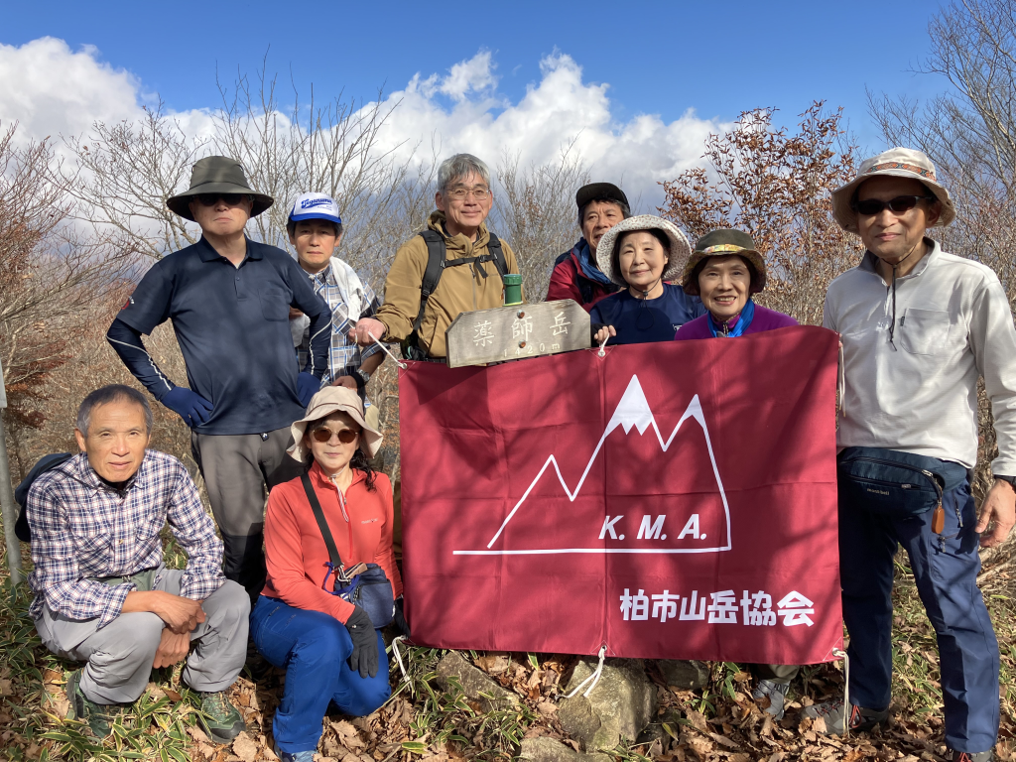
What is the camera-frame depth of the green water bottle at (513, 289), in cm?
314.8
